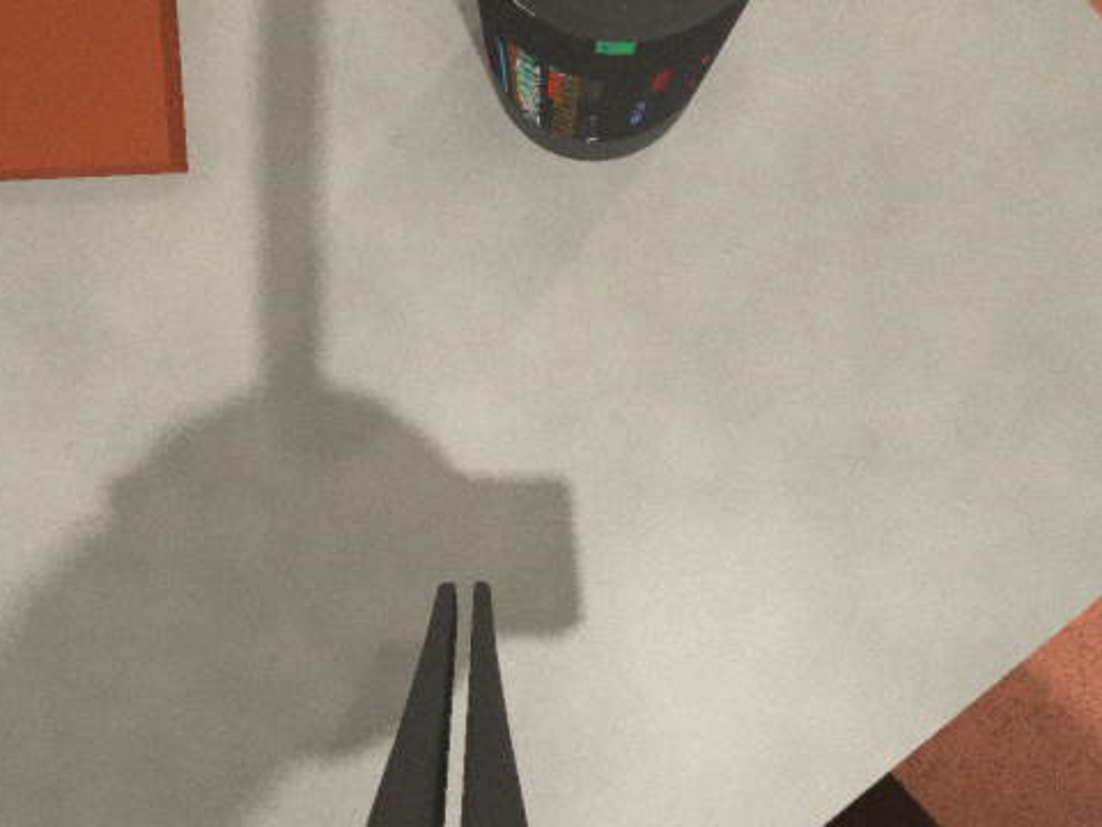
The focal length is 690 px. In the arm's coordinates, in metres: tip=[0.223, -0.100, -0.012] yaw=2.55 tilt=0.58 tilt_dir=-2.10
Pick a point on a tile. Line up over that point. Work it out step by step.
Tile: pixel (60, 88)
Spot straight below the gripper: (478, 558)
Offset right in the picture ≈ -0.094 m
Offset up in the picture ≈ 0.111 m
Picture right, in the arm's axes = (cos(yaw), sin(yaw)) = (cos(2.55), sin(2.55)) = (-0.830, 0.558)
Picture up, in the arm's axes = (-sin(yaw), cos(yaw)) = (-0.558, -0.830)
Move = offset right × picture right + offset up × picture up = -0.094 × (-0.830, 0.558) + 0.111 × (-0.558, -0.830) = (0.016, -0.145) m
Goal = tip + move = (0.223, -0.100) + (0.016, -0.145) = (0.239, -0.245) m
Length of the move = √(0.016² + (-0.145)²) = 0.146 m
Lined up already (within 0.02 m)? 0.146 ≥ 0.02, so no
